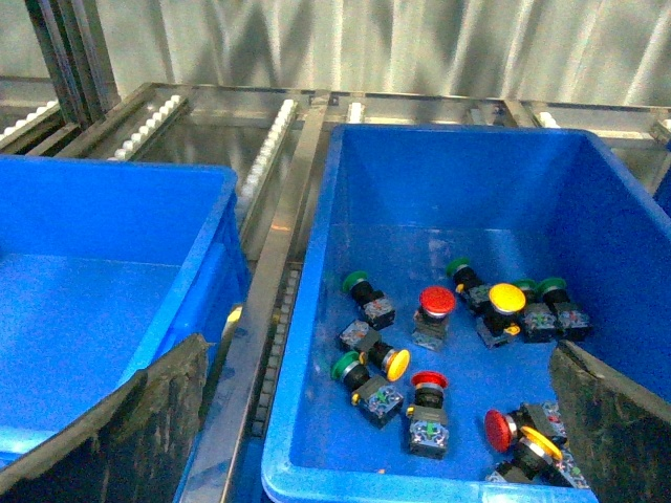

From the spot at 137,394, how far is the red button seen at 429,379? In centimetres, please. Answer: 40.6 cm
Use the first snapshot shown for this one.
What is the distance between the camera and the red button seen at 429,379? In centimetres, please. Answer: 44.4 cm
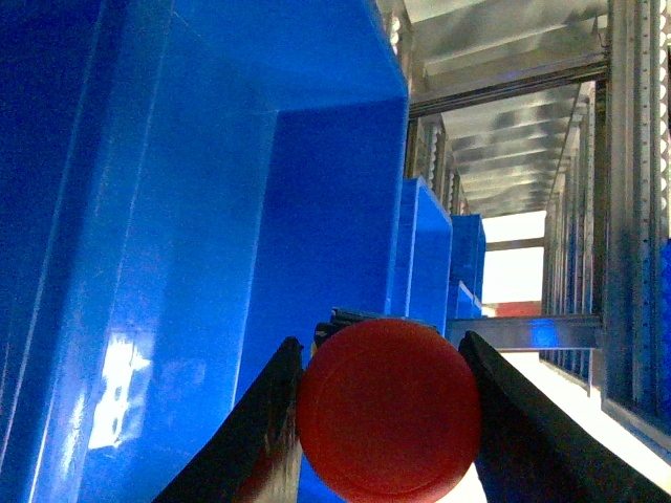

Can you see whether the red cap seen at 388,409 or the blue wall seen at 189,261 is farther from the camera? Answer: the blue wall
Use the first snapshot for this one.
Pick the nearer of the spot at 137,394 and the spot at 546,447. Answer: the spot at 137,394
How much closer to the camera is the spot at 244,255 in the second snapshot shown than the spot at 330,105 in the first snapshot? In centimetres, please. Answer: 50.8 cm
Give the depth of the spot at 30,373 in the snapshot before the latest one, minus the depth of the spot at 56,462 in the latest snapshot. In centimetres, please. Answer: 35.3 cm
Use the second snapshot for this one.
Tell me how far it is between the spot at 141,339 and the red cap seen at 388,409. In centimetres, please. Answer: 32.2 cm
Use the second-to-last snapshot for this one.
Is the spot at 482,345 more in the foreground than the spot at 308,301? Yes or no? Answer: no
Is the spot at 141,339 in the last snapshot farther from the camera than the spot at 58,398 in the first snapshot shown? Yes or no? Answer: no
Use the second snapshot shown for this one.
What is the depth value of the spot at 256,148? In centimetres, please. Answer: 50.8 cm
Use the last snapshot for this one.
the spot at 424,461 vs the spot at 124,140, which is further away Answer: the spot at 124,140
